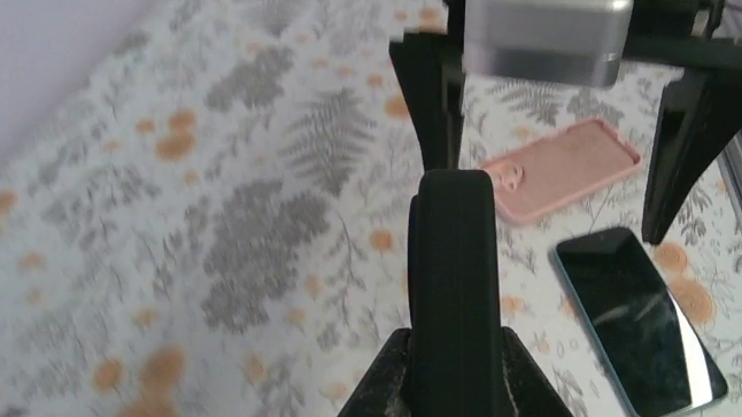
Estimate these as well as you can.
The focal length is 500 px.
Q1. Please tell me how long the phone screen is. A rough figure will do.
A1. Around 14cm, longest side.

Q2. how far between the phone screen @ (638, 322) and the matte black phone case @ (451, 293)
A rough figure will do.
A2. Approximately 34cm.

